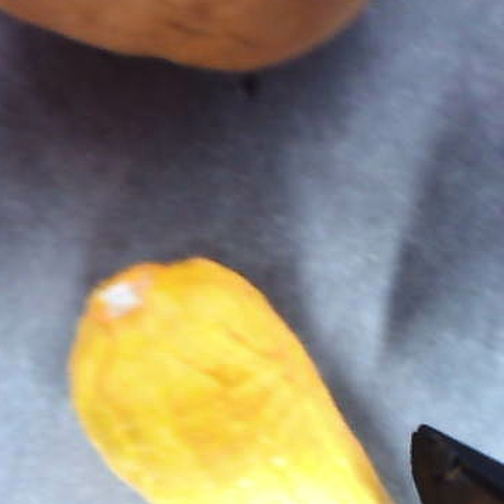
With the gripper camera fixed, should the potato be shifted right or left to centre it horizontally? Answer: right
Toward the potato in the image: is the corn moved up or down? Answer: up
